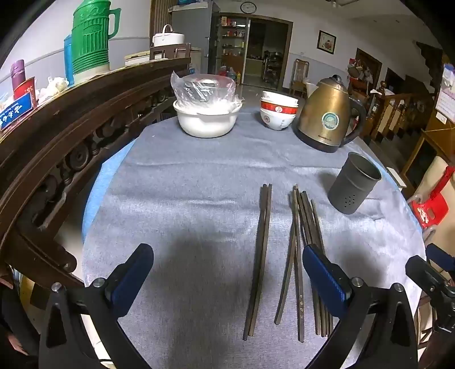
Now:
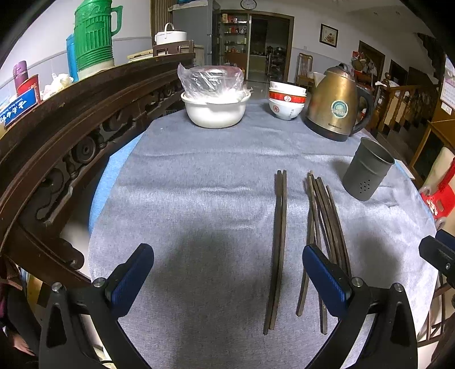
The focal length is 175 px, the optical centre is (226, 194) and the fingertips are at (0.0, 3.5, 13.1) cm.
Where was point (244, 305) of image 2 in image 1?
[226, 313]
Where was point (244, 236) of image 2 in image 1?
[227, 249]
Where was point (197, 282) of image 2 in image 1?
[184, 289]
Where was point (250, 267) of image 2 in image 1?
[232, 277]
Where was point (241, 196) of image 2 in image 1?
[227, 209]
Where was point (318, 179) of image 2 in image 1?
[303, 193]
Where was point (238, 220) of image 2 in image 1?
[222, 233]
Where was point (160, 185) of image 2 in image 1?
[150, 195]
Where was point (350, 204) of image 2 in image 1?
[334, 218]
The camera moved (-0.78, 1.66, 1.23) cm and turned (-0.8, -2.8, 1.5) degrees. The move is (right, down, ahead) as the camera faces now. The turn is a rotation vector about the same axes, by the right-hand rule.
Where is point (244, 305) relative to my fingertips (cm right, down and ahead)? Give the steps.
In image 1: (226, 313)
Lens distortion: too large to triangulate
Depth ~ 16.1 cm
Right of the camera ~ 1.9 cm
Down from the camera ~ 12.1 cm
From the fingertips = (right, down, depth) - fingertips = (1.9, 12.1, 16.1) - (0.0, 3.5, 13.1) = (1.9, 8.6, 3.0) cm
Between the fingers? no
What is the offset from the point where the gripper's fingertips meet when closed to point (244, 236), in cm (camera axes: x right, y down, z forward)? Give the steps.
In image 1: (227, 249)
Lens distortion: small
With the camera's turn undone = (227, 249) rotated by (0.8, 2.8, -1.5) degrees = (237, 246)
Disparity in y = 246 - 236 = 10 px
Pixels from centre = 246 - 194 = 52 px
Depth = (focal length * move down - pixels from centre * move ahead) / disparity = (175 * 1.66 - 52 * 1.23) / 10 = (290.5 - 63.96) / 10 = 226.54 / 10 = 22.7 cm
Right of the camera ~ 2.3 cm
Down from the camera ~ 5.6 cm
From the fingertips = (right, down, depth) - fingertips = (2.3, 5.6, 22.7) - (0.0, 3.5, 13.1) = (2.3, 2.1, 9.6) cm
Between the fingers? no
